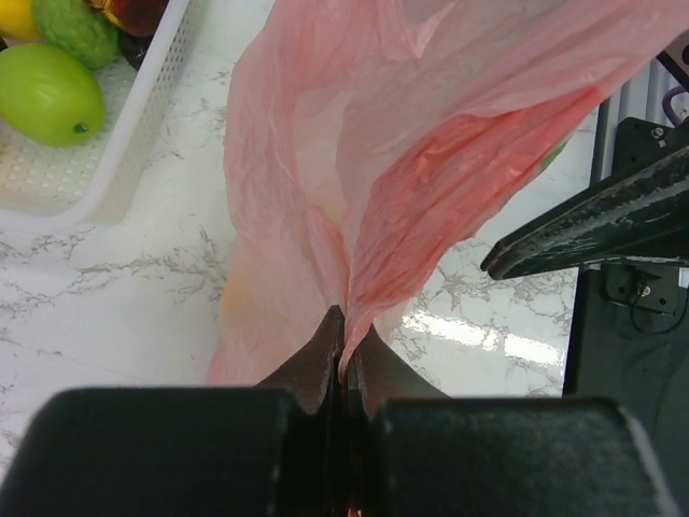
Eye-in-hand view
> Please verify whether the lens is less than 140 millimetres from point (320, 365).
yes
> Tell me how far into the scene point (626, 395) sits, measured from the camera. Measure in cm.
37.5 centimetres
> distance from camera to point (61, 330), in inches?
14.2 inches
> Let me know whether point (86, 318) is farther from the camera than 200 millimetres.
yes
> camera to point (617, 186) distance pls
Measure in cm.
7.5 centimetres
